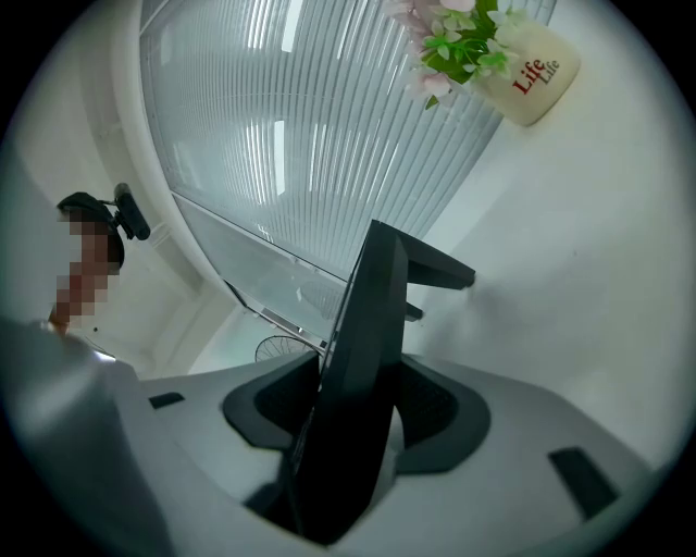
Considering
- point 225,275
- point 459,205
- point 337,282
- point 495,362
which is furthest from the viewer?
point 225,275

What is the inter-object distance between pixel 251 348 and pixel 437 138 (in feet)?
8.957

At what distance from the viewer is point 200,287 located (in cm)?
228.6

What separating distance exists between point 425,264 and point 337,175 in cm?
35.7

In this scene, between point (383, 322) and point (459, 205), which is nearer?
point (383, 322)

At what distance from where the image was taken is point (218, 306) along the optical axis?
221.5 centimetres

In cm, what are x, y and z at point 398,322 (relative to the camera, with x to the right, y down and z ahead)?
(3.1, 3.2, 10.6)

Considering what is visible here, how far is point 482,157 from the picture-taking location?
7.75 inches

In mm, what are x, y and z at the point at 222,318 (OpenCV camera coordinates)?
(-2036, 686, 2138)

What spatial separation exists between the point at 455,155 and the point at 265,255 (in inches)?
33.41

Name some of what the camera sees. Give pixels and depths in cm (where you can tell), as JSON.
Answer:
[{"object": "vase", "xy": [532, 65]}, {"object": "telephone", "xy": [370, 325], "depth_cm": 10.1}]

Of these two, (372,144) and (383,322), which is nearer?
(383,322)

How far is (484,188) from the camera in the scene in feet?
0.575

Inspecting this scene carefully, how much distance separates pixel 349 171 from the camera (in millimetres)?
360

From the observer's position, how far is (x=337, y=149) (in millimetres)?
329

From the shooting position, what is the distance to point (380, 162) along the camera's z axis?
320 millimetres

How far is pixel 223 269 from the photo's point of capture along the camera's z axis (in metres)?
1.327

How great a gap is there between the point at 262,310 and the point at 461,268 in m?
2.698
